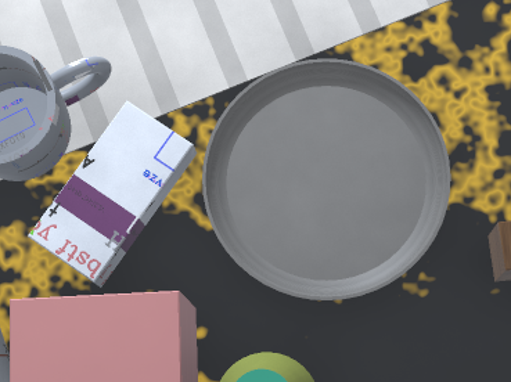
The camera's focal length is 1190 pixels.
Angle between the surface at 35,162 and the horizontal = 87 deg
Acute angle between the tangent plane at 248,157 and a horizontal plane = 0 deg
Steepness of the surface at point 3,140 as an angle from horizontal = 0 deg
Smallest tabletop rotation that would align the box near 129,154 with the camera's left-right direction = 55 deg
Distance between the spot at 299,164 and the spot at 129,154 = 10 centimetres
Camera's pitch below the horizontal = 77 deg
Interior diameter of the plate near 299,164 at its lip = 14 centimetres
